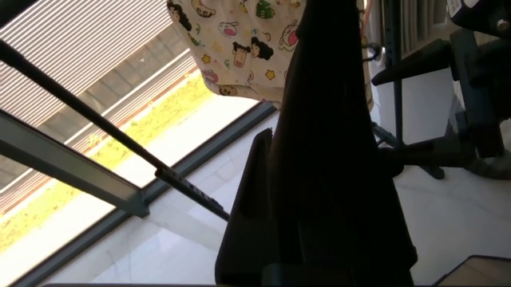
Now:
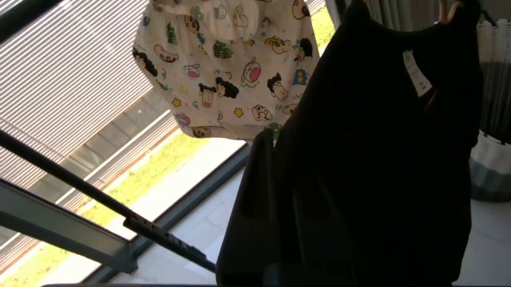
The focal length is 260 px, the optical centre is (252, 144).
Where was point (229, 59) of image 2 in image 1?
[270, 19]
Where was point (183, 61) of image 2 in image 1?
[220, 18]
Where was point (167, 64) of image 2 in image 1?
[202, 19]
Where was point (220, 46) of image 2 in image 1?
[263, 5]
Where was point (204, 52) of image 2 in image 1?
[245, 10]
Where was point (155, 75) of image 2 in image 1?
[188, 29]
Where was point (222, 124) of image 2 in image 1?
[250, 85]
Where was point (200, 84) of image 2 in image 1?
[234, 43]
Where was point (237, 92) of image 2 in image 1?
[271, 54]
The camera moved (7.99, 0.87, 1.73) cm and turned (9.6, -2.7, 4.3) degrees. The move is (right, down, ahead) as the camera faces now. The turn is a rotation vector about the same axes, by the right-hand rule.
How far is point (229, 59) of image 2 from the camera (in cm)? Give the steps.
Match in image 1: (270, 19)
Lens distortion: small
Without the rotation = (270, 19) rotated by (-9.6, 2.7, -4.3) degrees = (274, 67)
Disparity in x = 274 - 229 = 45 px
Pixels from centre = 274 - 252 = 22 px
Depth = (focal length × move right - pixels from centre × move ahead) / disparity = (260 × 7.99 - 22 × 1.73) / 45 = (2077.4 - 38.06) / 45 = 2039.34 / 45 = 45.3 cm
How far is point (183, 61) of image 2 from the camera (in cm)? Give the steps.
Match in image 1: (220, 18)
Lens distortion: small
Without the rotation = (220, 18) rotated by (-9.6, 2.7, -4.3) degrees = (227, 71)
Disparity in x = 227 - 183 = 44 px
Pixels from centre = 227 - 252 = -25 px
Depth = (focal length × move right - pixels from centre × move ahead) / disparity = (260 × 7.99 - (-25) × 1.73) / 44 = (2077.4 - (-43.25)) / 44 = 2120.65 / 44 = 48.2 cm
